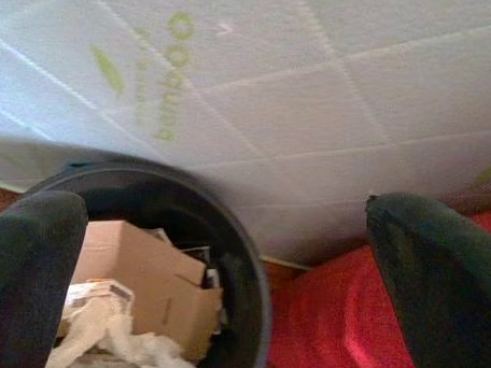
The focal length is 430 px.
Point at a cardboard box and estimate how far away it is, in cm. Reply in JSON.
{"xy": [171, 307], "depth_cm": 51.7}
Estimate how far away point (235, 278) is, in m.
0.491
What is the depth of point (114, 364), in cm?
50.7
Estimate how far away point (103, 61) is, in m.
0.298
